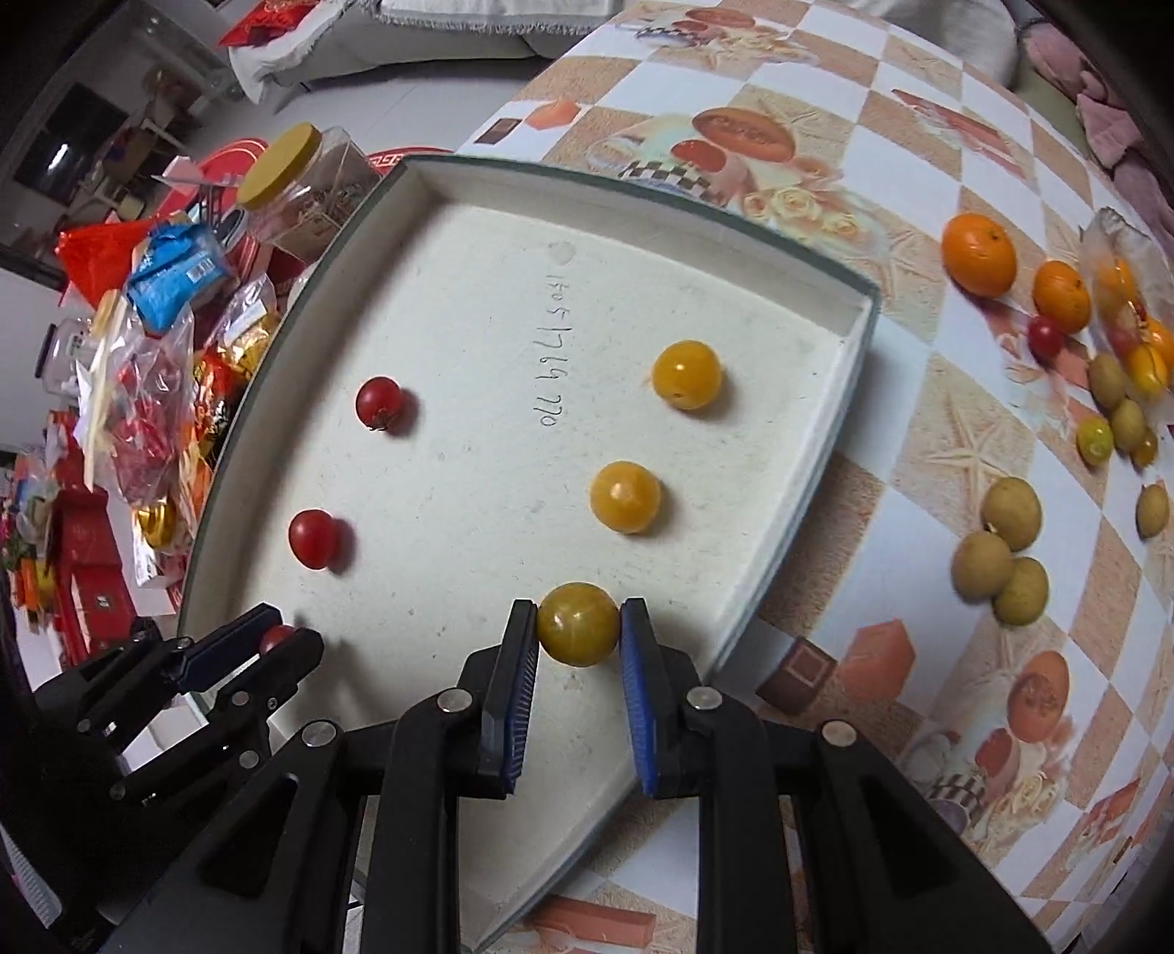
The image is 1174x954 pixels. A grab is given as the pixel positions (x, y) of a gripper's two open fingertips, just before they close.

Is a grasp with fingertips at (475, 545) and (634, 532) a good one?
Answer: No

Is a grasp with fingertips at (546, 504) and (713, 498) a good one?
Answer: Yes

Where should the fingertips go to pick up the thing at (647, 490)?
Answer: [[577, 543], [679, 459]]

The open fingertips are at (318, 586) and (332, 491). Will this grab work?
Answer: Yes

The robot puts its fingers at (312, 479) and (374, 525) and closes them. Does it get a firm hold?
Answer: No

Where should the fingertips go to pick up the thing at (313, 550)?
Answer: [[285, 520], [375, 560]]

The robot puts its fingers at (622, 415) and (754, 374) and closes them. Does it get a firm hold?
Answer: Yes

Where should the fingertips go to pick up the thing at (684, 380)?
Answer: [[623, 377], [750, 393]]

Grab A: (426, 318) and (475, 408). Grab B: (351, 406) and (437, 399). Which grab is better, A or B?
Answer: B

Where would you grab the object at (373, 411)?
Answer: [[367, 456], [414, 362]]

